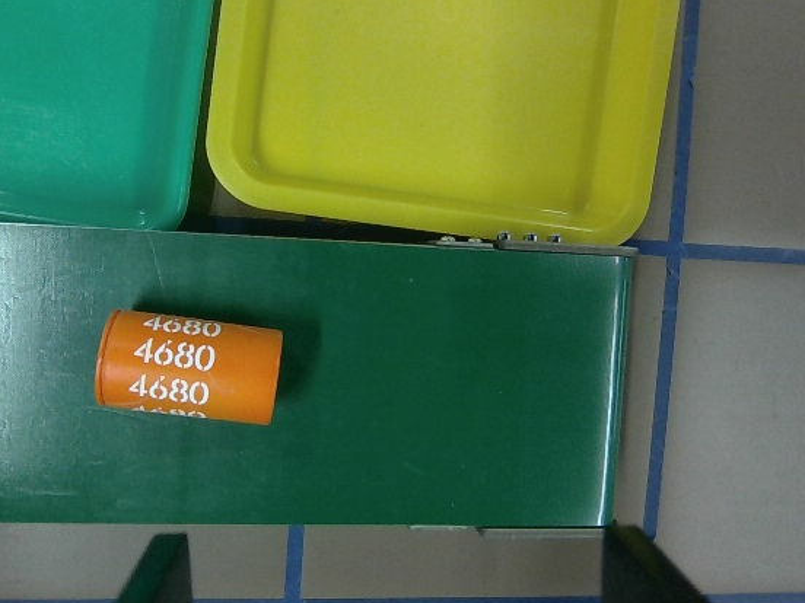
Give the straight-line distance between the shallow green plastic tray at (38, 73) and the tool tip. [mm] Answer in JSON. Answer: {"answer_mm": 348}
